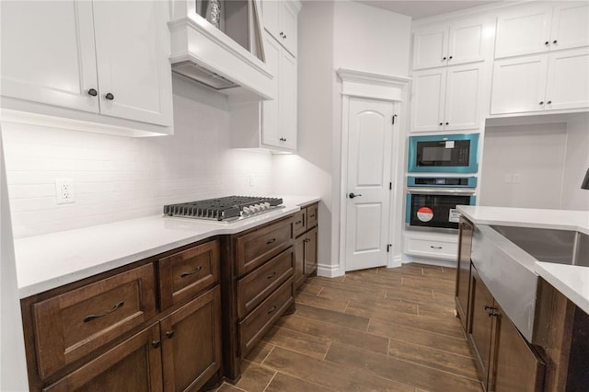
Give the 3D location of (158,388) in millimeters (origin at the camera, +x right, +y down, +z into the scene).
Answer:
(-579, 823, 1131)

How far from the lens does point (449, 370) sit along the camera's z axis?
1.67 m

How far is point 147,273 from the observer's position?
1065 mm

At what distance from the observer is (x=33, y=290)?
729mm

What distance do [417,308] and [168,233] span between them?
7.28 ft

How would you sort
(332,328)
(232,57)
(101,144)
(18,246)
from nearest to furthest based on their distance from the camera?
1. (18,246)
2. (101,144)
3. (232,57)
4. (332,328)

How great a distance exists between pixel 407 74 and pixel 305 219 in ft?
7.41

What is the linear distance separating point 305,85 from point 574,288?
290 cm

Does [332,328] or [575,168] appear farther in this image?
[575,168]

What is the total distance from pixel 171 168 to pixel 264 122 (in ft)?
3.04

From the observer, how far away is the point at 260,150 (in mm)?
2799

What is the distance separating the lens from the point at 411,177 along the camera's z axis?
3.44 meters

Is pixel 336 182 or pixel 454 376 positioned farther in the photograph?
pixel 336 182

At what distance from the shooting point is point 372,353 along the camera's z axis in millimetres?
1817

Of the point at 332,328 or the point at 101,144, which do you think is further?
the point at 332,328

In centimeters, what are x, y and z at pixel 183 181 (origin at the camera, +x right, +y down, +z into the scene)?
(-84, -11, 201)

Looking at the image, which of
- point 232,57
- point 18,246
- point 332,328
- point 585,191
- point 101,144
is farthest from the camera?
point 585,191

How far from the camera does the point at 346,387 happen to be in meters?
1.54

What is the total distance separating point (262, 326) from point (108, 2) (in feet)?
6.41

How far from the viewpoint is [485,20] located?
3084 millimetres

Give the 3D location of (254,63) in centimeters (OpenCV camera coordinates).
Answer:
(-30, -98, 196)

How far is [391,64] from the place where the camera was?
3.22 metres

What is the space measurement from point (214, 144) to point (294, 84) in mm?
1242
